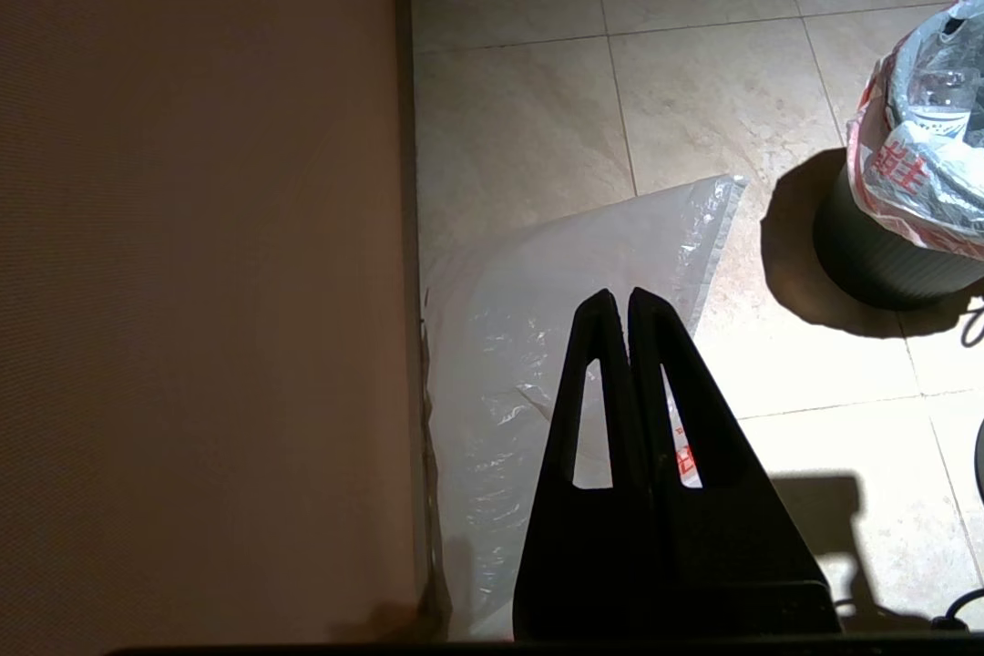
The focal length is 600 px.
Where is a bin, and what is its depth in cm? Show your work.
Location: (876, 265)
Endpoints: (816, 212), (950, 294)
Apparent size = sqrt((950 - 816)^2 + (294 - 212)^2) = 157 px
True size: about 18.5 cm
Distance = focal length * true size / apparent size = 600 * 18.5 / 157 = 70.7 cm
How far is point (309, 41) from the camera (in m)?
0.467
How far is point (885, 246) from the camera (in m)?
0.642
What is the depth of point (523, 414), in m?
0.477
